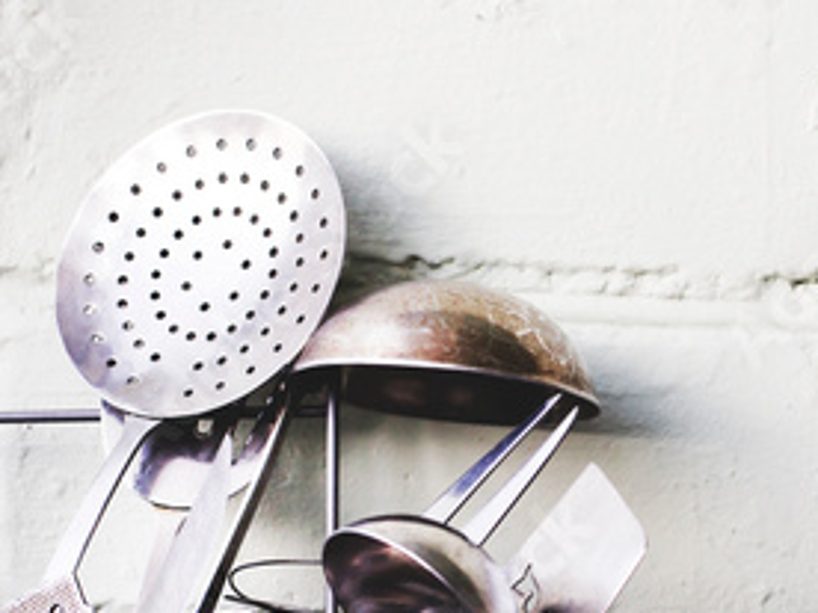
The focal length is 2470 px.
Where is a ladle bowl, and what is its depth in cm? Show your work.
Position in the image: (449, 353)
Opposite edges: (312, 339), (585, 371)
Size in the image = √((585 − 312)² + (371 − 339)²) = 275 px
Actual size ≈ 9.8 cm
Distance = focal length × actual size / size in the image = 2470 × 9.8 / 275 = 88.0 cm
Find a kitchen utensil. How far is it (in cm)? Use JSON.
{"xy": [182, 297], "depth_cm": 91.0}
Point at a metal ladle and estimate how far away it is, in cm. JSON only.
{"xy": [419, 578], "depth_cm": 79.6}
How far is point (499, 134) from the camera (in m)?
0.970
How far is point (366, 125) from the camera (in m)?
0.970
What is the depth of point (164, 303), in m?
0.913
